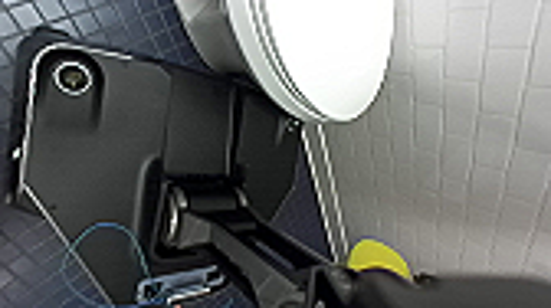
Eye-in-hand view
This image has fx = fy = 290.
| how much farther the spot at (323,178) is than the spot at (168,44) (cm) | 58 |
| distance from camera to the spot at (195,126) (cm) | 70 |
| closer one (the spot at (532,63), the spot at (162,40)) | spot at (532,63) |
| the spot at (480,27) camera depth (cm) | 59 |
